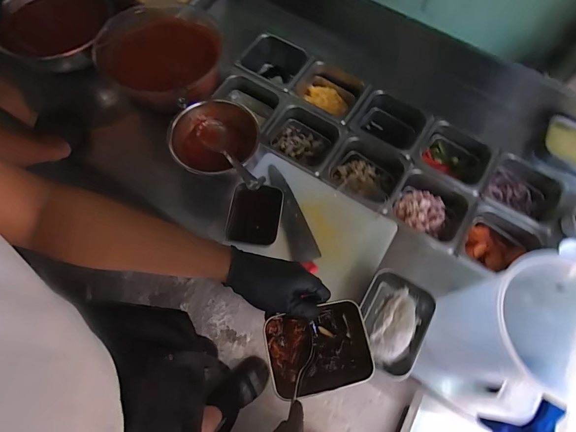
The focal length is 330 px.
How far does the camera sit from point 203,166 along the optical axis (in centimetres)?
72.9

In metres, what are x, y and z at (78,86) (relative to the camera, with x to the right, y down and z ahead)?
(-0.521, -0.322, 0.829)

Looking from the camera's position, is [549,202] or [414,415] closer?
[549,202]

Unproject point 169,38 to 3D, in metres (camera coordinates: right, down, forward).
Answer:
(-0.302, -0.454, 0.849)

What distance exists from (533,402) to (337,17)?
98.9cm

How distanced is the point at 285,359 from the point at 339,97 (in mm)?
749

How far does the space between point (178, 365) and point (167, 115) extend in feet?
1.83

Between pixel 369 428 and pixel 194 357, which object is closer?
pixel 194 357

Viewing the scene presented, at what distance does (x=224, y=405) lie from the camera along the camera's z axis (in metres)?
1.20

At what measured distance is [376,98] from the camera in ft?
2.94

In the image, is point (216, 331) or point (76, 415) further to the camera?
point (216, 331)

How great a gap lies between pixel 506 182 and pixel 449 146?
169 millimetres

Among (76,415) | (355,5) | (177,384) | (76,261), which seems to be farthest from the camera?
(355,5)

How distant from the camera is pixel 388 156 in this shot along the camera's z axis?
0.84 metres

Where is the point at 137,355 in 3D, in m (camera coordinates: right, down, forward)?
(-0.271, 0.251, 0.599)

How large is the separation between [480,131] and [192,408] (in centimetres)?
100.4

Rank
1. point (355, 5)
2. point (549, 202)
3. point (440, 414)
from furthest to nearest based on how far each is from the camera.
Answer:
point (440, 414)
point (355, 5)
point (549, 202)

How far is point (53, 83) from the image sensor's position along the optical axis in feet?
2.68

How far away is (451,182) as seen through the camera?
78.5 cm

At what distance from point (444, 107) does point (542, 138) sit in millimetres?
251

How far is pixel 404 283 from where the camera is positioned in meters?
0.65

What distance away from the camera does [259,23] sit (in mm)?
1031

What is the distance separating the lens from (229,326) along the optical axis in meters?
1.38
